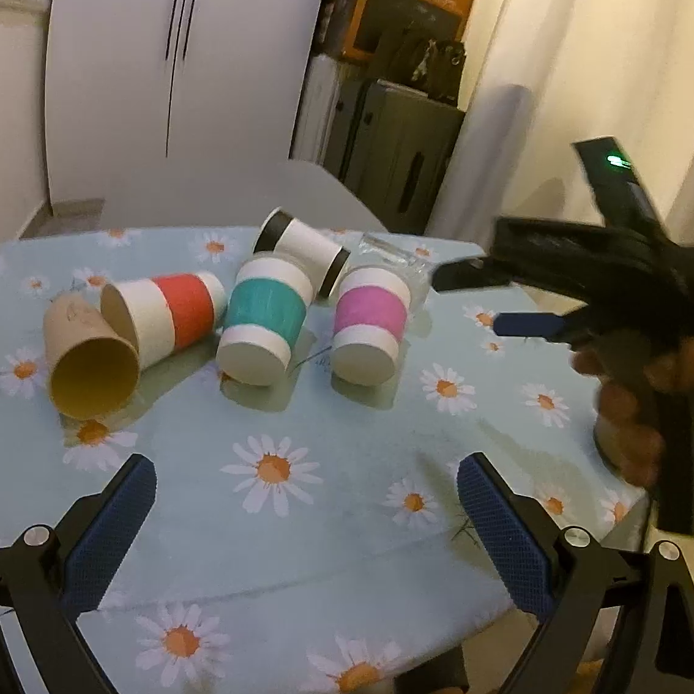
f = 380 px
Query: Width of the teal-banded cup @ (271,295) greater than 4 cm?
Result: Yes
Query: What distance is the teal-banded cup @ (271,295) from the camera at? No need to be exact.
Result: Roughly 29 cm
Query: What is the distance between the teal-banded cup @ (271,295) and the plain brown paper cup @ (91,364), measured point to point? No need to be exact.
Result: Roughly 15 cm
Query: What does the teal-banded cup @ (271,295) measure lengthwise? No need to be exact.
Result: Roughly 11 cm
